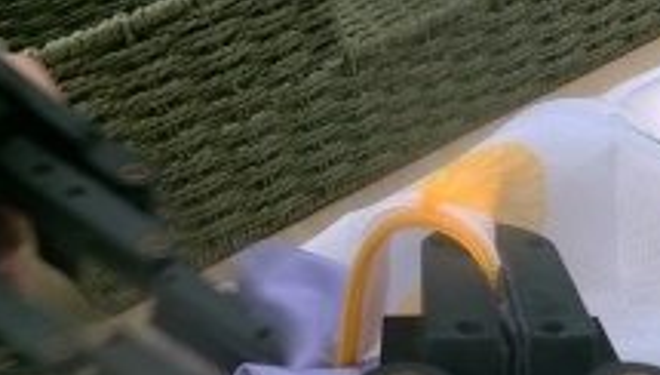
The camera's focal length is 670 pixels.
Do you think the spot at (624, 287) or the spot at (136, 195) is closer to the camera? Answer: The closer one is the spot at (136, 195).
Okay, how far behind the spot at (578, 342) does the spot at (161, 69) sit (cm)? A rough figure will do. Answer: Looks like 20 cm.
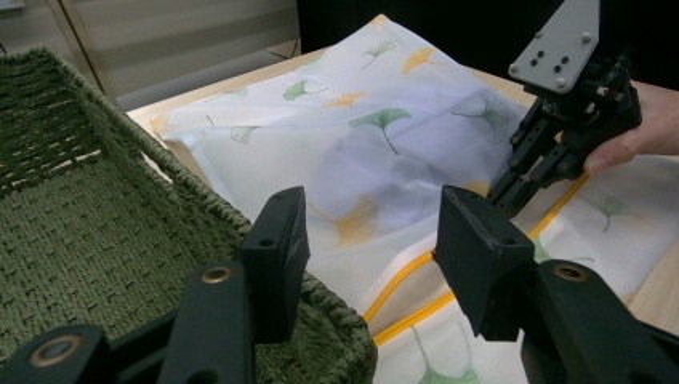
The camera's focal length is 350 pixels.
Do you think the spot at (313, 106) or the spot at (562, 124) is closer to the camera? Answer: The closer one is the spot at (562, 124).
